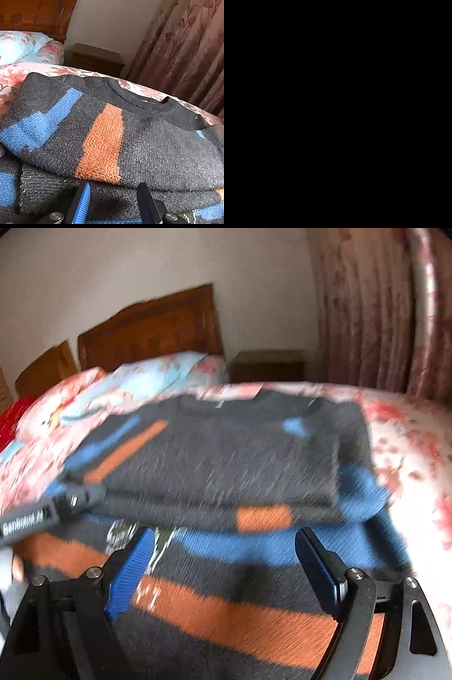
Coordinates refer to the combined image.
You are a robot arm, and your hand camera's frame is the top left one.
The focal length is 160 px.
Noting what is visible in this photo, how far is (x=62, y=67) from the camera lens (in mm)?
338

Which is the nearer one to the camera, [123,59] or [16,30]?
[16,30]

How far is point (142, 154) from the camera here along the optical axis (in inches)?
6.35

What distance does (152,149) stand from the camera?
0.174m

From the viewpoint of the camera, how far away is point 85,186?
10.1 centimetres

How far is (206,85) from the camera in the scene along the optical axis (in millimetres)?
634

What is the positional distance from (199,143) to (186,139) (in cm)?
3.1

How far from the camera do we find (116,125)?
0.626 ft

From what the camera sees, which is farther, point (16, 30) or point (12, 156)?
point (16, 30)

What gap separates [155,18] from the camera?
4.235ft

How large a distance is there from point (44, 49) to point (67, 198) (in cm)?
119.0

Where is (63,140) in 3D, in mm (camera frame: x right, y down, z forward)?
(-47, 26, 144)

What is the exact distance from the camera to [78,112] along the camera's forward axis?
19.7 cm

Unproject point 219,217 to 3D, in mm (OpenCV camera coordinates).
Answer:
(142, 127, 134)

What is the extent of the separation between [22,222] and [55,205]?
0.100ft

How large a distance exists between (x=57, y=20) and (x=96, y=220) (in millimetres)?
1588

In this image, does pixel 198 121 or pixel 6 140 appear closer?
pixel 6 140

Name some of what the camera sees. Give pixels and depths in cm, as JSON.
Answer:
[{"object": "dark nightstand", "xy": [96, 59], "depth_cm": 132.4}]
